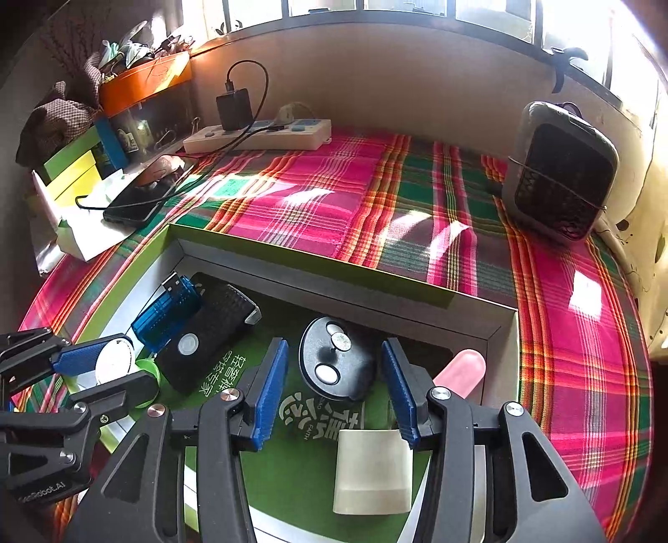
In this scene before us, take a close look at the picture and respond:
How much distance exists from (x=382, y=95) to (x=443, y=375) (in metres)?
0.407

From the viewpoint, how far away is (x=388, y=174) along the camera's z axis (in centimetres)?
26.7

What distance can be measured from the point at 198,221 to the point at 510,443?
0.269 meters

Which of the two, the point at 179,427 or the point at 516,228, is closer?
the point at 179,427

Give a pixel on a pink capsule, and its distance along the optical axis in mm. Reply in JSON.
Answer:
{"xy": [461, 372], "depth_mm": 101}

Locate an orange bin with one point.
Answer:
(146, 82)

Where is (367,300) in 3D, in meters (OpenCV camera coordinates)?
(0.020, 0.012, 0.145)

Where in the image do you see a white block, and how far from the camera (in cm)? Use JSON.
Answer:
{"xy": [374, 472], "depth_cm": 8.2}

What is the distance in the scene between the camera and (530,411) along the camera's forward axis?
0.345ft

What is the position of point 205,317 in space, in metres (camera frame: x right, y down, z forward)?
(-0.070, 0.021, 0.129)

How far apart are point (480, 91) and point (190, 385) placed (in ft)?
1.538

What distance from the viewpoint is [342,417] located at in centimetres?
11.6

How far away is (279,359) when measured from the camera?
0.330ft

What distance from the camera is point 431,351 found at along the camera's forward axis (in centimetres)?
13.5

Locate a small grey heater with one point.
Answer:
(560,171)

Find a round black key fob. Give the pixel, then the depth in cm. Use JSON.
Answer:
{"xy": [336, 364], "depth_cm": 11.4}

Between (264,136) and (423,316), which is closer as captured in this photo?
(423,316)

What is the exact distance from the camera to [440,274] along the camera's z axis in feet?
0.572

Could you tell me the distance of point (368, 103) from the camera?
347 mm

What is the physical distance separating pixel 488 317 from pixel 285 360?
10.7cm

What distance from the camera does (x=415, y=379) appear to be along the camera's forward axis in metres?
0.085

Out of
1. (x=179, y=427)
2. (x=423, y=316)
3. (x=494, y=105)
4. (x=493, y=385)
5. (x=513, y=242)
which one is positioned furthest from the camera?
(x=494, y=105)
